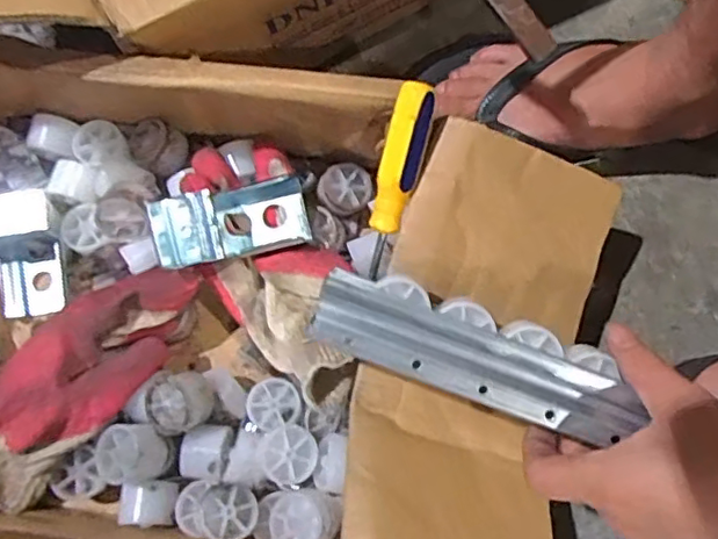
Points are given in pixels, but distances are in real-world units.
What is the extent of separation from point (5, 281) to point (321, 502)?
0.281 m

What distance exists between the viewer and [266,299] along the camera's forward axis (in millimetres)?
456

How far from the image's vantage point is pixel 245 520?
41.4 centimetres

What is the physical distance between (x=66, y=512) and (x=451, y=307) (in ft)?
0.979

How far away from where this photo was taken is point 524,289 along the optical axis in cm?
41.1

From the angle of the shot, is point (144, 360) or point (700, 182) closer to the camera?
point (144, 360)

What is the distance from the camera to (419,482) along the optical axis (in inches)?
14.46

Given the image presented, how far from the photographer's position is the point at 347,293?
340 mm

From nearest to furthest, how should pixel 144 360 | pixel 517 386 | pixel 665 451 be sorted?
pixel 665 451, pixel 517 386, pixel 144 360

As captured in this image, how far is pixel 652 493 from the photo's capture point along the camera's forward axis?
288 millimetres

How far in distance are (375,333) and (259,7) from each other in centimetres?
22.6

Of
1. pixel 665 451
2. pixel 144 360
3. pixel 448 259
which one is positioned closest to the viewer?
pixel 665 451

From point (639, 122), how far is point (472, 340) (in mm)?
210

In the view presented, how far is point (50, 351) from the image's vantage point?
417 millimetres

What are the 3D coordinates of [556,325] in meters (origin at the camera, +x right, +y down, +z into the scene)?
(0.125, 0.036, 0.421)

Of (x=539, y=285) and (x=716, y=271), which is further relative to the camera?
(x=716, y=271)

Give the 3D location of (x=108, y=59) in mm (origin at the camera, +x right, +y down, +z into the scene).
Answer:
(-152, -127, 421)

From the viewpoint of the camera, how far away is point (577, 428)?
1.126 feet

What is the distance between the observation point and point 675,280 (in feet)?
1.577

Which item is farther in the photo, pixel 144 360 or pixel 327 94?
pixel 144 360

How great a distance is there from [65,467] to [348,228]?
244mm

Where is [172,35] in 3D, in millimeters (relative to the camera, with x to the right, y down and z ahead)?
(-113, -142, 417)
